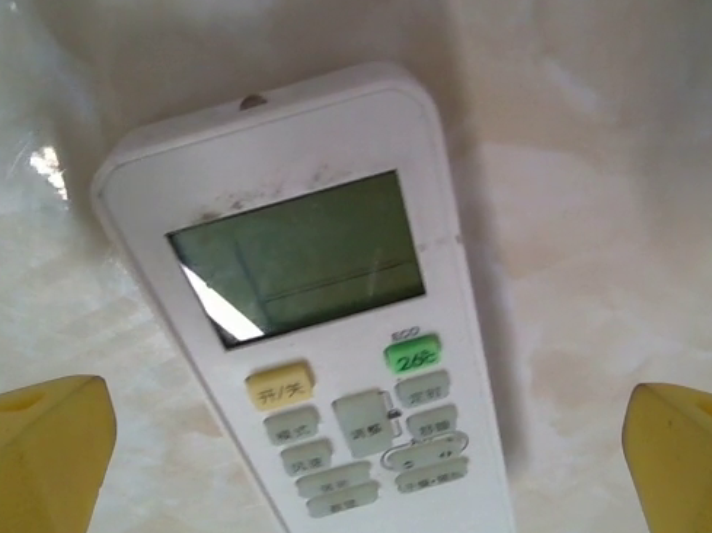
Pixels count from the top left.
1. how far from the green display @ x=318, y=258 are the gripper tips right now
Reply in plain English.
About 2.6 cm straight-line.
